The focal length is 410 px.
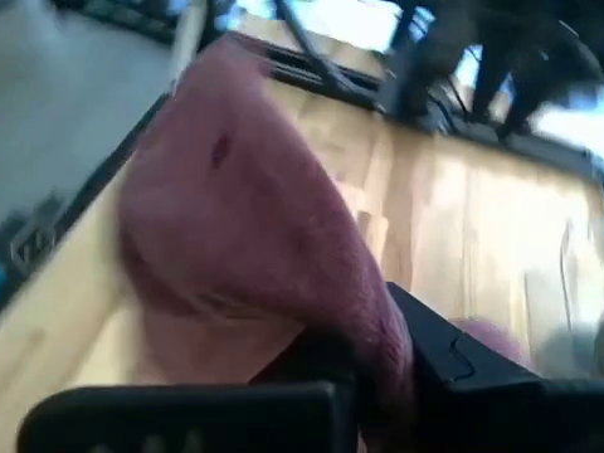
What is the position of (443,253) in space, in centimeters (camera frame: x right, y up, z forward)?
(19.9, -3.8, 55.6)

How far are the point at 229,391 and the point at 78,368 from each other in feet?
1.450

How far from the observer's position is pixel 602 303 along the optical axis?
21.47 inches

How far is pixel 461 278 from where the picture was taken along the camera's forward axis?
535 millimetres

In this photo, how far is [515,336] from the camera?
0.494 m

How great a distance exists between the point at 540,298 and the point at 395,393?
0.562 m

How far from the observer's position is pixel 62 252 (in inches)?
18.62

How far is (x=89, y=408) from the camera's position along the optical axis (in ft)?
0.116

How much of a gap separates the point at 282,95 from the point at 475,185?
0.361m

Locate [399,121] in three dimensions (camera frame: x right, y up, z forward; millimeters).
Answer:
(175, 188, 717)

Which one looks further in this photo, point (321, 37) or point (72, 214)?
point (321, 37)

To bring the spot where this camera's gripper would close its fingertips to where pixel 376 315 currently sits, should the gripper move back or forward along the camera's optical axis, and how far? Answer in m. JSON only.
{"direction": "back", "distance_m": 0.027}

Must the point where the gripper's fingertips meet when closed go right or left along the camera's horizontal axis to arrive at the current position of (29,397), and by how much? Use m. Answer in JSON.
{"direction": "left", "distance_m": 0.266}

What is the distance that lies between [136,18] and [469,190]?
0.655m

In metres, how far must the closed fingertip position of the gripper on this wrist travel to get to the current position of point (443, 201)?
0.550

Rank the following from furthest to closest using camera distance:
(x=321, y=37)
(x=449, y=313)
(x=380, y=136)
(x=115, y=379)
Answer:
(x=321, y=37), (x=380, y=136), (x=449, y=313), (x=115, y=379)

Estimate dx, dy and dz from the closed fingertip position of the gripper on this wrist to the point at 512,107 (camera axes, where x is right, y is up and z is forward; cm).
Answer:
(14.2, 11.0, 19.1)

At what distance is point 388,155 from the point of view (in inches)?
25.95

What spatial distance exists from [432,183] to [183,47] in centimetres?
45.5

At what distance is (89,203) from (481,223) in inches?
21.22

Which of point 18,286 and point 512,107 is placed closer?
point 512,107

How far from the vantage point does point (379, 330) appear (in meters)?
0.076

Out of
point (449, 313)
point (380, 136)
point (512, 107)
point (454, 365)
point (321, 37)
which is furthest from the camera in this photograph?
point (321, 37)

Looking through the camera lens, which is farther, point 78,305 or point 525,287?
point 525,287

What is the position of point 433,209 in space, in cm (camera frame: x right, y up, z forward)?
(20.0, 2.6, 60.2)

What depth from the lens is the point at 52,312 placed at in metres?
0.433

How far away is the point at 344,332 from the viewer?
0.242ft
